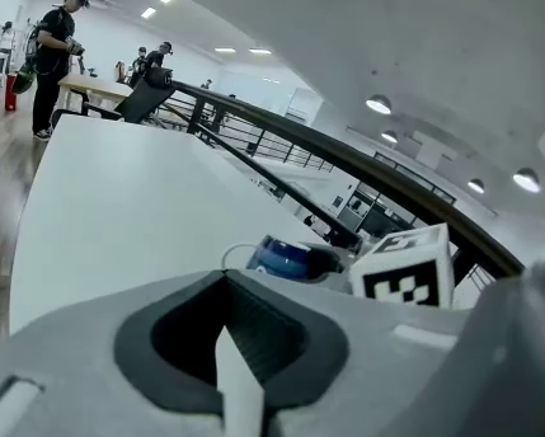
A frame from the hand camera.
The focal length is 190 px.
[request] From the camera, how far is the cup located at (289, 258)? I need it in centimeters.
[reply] Depth: 21.4 centimeters.
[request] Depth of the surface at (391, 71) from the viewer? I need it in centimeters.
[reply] Looks like 331.2 centimeters.
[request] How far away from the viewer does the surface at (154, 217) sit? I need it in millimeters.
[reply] Around 282 millimeters.
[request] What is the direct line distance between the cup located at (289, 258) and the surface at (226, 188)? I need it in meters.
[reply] That's roughly 0.342 meters.
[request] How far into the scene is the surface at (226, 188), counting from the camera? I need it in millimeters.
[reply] Its depth is about 502 millimeters.
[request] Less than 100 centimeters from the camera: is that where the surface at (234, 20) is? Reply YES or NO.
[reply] NO
